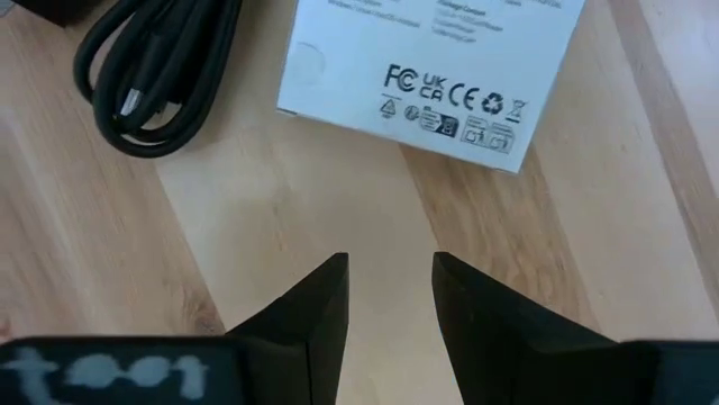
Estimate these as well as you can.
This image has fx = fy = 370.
1. What's the distance between the gripper's fingertips and the box at (x=422, y=72)? [centimetres]
Roughly 6.2 cm.
